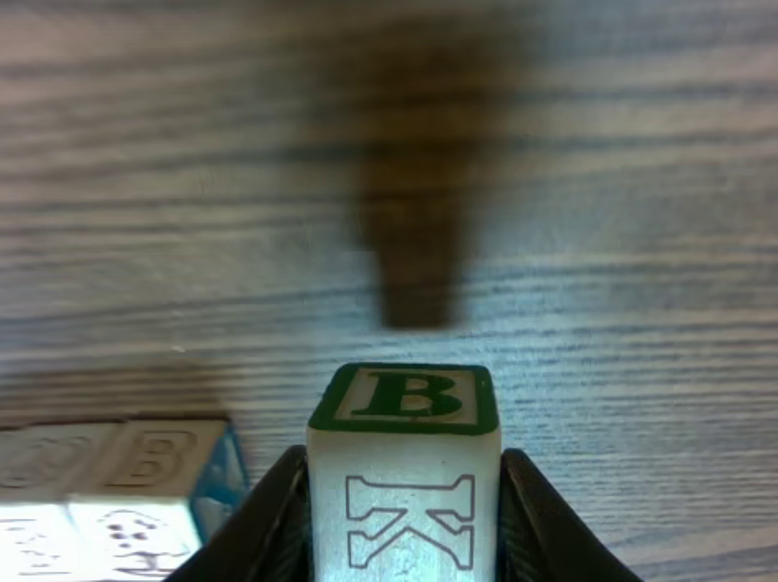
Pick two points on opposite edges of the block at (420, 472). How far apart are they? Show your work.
True size ≈ 2.9 cm
Edge pixels: (310, 472), (499, 472)
Size in pixels = 499 − 310 = 189 px
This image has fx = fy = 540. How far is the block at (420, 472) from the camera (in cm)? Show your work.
Distance from the camera = focal length × true size / size in pixels = 540 × 2.9 / 189 = 8.3 cm
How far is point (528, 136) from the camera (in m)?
0.110
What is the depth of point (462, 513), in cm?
8.3
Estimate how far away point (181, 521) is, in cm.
12.5
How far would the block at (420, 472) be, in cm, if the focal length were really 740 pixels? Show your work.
Distance from the camera = focal length × true size / size in pixels = 740 × 2.9 / 189 = 11.4 cm
